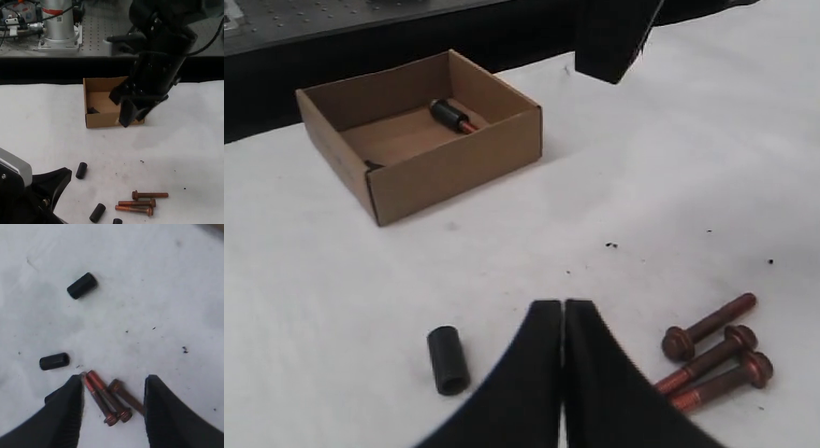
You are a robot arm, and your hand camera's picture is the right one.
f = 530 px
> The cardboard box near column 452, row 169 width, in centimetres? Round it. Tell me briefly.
About 16 cm across.
